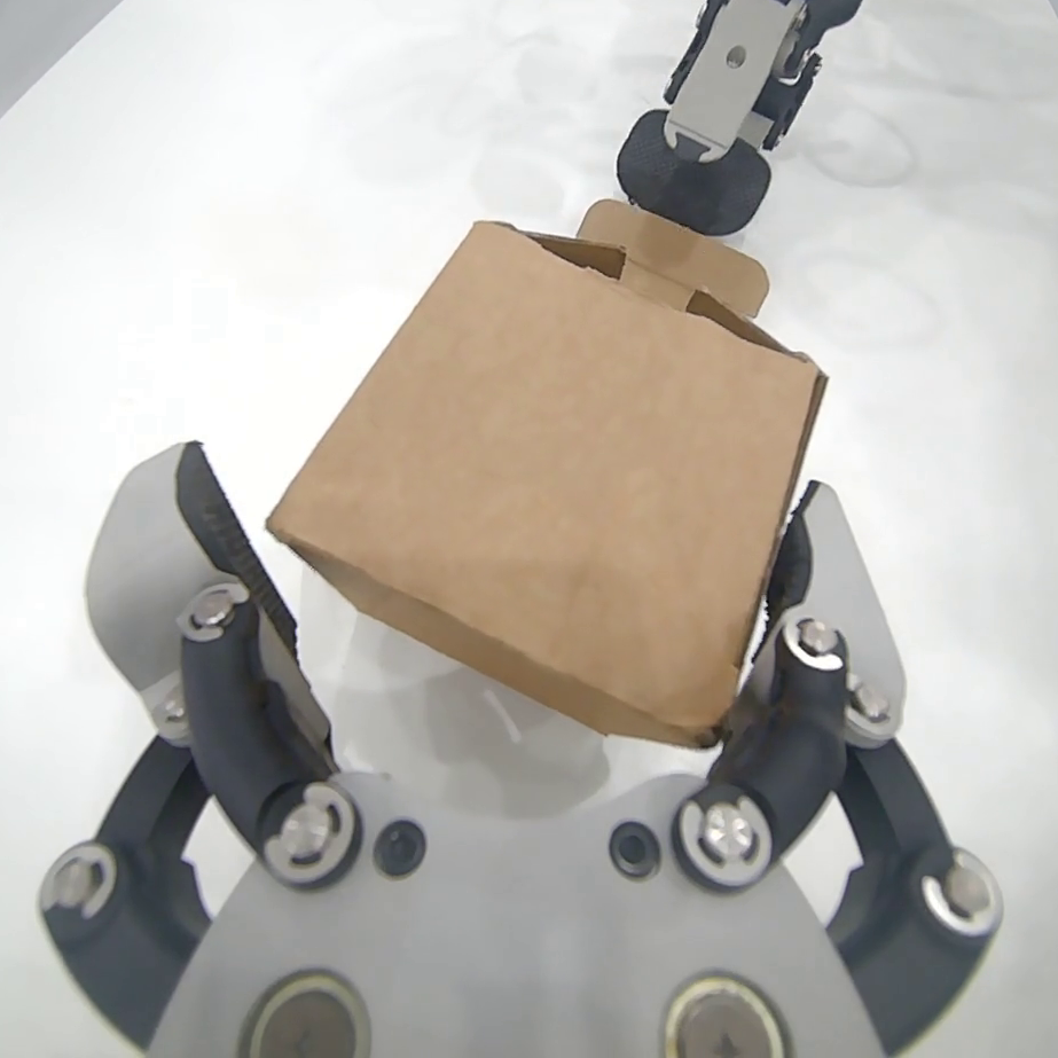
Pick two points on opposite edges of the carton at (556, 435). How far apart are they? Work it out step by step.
Actual span ≈ 8.1 cm
Endpoints: (387, 351), (776, 545)
Span in pixels = √((776 − 387)² + (545 − 351)²) = 435 px
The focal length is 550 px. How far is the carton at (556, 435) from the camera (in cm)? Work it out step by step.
Depth = focal length × actual span / span in pixels = 550 × 8.1 / 435 = 10.2 cm
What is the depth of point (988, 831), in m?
0.150
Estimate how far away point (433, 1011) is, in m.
0.046
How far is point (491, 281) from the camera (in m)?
0.116
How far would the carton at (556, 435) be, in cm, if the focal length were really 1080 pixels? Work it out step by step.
Depth = focal length × actual span / span in pixels = 1080 × 8.1 / 435 = 20.1 cm
